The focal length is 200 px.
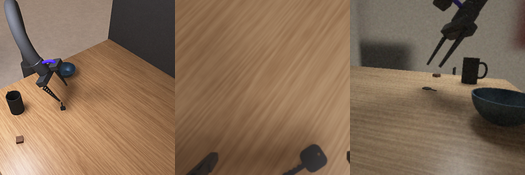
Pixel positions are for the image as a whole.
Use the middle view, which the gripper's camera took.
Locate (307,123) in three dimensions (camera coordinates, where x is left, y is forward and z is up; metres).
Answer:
(-0.055, 0.247, -0.044)

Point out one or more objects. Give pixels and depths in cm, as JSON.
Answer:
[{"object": "key", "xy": [308, 161], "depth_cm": 22.5}]

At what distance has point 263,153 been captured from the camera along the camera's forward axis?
0.239 meters

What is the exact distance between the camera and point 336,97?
0.255 metres

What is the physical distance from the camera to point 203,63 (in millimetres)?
303

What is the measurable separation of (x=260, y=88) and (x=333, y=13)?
0.169 metres

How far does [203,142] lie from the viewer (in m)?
0.254

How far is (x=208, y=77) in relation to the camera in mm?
292

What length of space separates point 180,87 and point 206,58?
5.5 centimetres

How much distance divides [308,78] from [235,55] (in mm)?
111

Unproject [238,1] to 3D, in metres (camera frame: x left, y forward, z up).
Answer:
(0.041, 0.347, 0.145)

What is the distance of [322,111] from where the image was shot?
0.250 m

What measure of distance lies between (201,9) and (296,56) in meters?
0.185

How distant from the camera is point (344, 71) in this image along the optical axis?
0.269 m

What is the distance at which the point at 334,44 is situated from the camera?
0.946 feet
